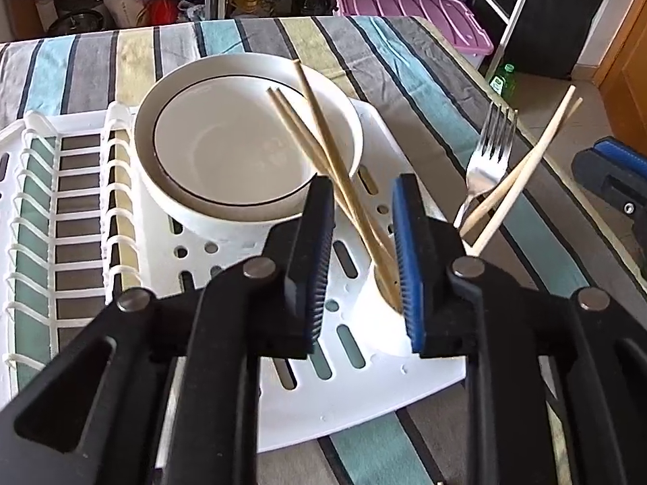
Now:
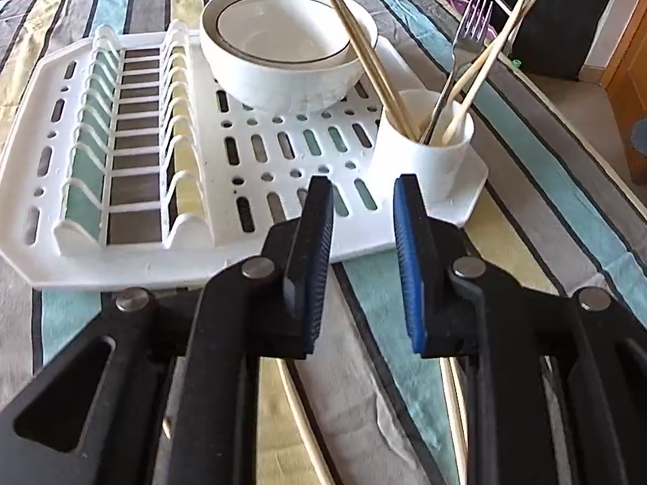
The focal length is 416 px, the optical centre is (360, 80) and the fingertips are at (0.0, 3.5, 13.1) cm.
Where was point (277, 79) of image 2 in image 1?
[225, 227]
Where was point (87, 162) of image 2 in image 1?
[28, 291]
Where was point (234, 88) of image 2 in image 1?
[180, 219]
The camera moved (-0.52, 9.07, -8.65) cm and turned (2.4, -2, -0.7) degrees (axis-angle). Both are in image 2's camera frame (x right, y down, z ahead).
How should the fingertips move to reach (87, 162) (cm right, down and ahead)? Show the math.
Match in image 1: (28, 291)
Lens distortion: too large to triangulate
Depth by eye: about 24.9 cm
Right of the camera: about -19.7 cm
Down from the camera: about 5.9 cm
From the fingertips = (right, down, depth) - fingertips = (-19.7, 5.9, 24.9) - (0.0, 3.5, 13.1) = (-19.7, 2.4, 11.8) cm
Between the fingers? no
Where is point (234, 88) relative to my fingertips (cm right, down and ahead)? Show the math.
Match in image 1: (180, 219)
Lens distortion: too large to triangulate
Depth by eye: about 31.6 cm
Right of the camera: about -9.9 cm
Down from the camera: about 0.6 cm
From the fingertips = (right, down, depth) - fingertips = (-9.9, 0.6, 31.6) - (0.0, 3.5, 13.1) = (-9.9, -2.9, 18.5) cm
Between the fingers? no
